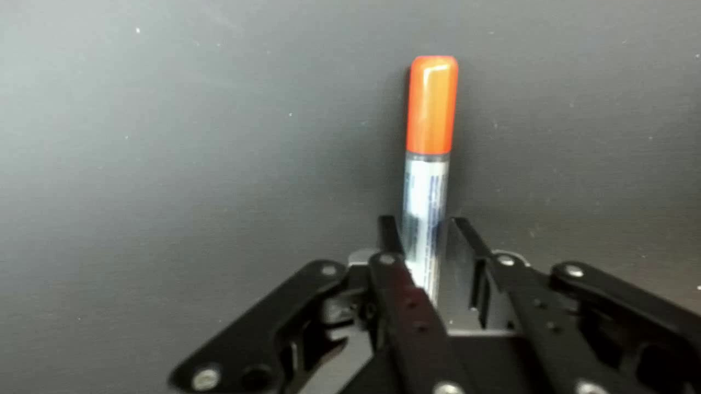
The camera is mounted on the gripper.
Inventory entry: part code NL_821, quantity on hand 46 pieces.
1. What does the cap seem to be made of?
It seems to be made of shiny plastic.
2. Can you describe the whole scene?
A black mechanical gripper with visible screws reaches in from the bottom of the view. Between its fingers is the pale, labelled barrel of a marker whose orange cap points toward the top. The dark grey surface beneath is mostly bare, with small light specks and a brighter sheen on the left.
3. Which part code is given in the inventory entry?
NL_821
4. How long would a straight line from the marker @ x=430, y=131 to the spot at pixel x=111, y=86 be?
Roughly 5.2 inches.
5. From the viewpoint of this shot, is the spot at pixel x=196, y=138 under 20 inches away? (yes/no)
Yes.
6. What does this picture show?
A marker with an orange cap and a pale barrel lies on a dark grey surface, with its lower end between the fingers of a black gripper.
